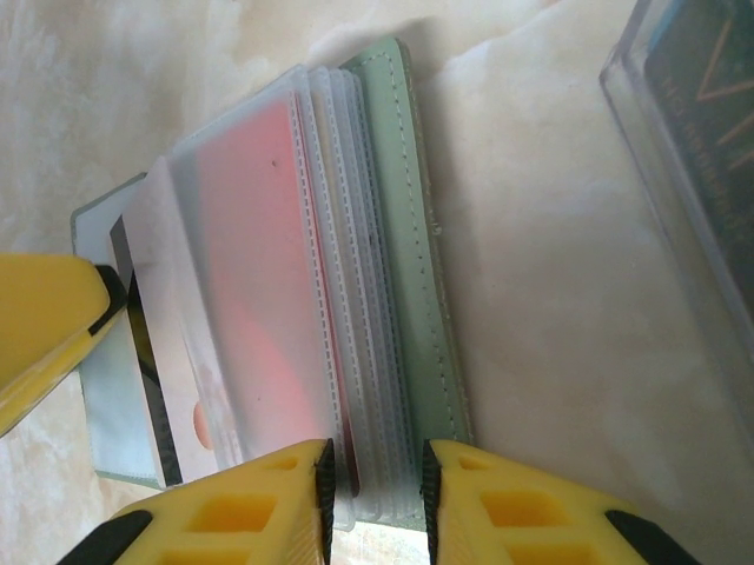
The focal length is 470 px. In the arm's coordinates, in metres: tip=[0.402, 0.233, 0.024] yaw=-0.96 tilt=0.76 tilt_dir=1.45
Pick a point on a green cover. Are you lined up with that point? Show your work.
Green cover: pixel (438, 406)
Where the gripper would land if lowered straight down: (380, 462)
Gap right in the picture: about 0.009 m
Gap up in the picture: about 0.011 m
Picture right, in the arm's axes = (cos(yaw), sin(yaw)) = (cos(-0.96), sin(-0.96)) = (0.574, -0.819)
Picture up, in the arm's axes = (-sin(yaw), cos(yaw)) = (0.819, 0.574)
Move = gap right * picture right + gap up * picture up = 0.009 * (0.574, -0.819) + 0.011 * (0.819, 0.574) = (0.014, -0.001) m
Goal = tip + move = (0.402, 0.233) + (0.014, -0.001) = (0.416, 0.232) m
Distance to move = sqrt(0.014^2 + (-0.001)^2) = 0.014 m
Lined up (within 0.02 m)? 0.014 < 0.02, so yes
